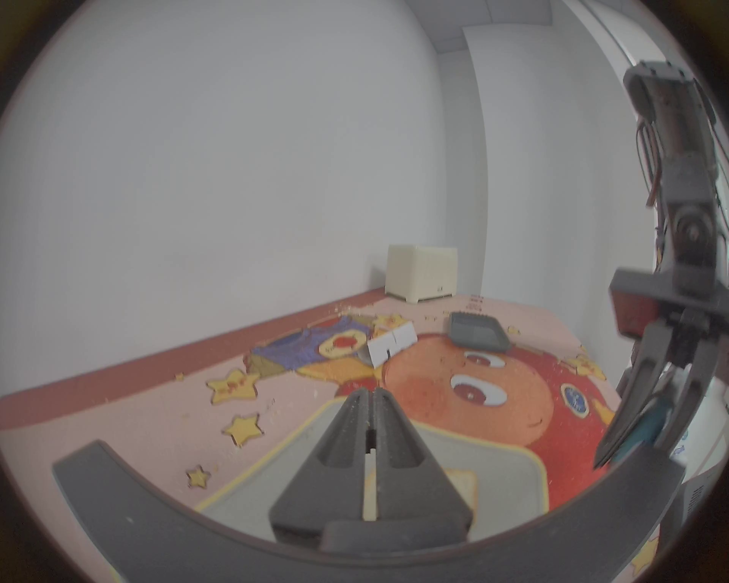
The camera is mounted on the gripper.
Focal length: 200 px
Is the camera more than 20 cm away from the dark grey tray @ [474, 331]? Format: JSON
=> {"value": true}
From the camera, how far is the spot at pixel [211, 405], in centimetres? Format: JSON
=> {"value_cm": 15.0}
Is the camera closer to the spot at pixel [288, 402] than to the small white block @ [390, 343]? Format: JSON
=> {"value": true}
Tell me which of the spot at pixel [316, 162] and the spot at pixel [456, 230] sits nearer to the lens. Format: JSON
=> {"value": "spot at pixel [316, 162]"}
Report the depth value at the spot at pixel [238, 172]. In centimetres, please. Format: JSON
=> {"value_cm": 28.0}
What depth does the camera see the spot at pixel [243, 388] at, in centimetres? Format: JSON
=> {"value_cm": 18.6}
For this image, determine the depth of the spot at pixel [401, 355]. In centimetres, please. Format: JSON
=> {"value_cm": 27.7}
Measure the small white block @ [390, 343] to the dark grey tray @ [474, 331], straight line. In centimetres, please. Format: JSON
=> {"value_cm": 19.2}
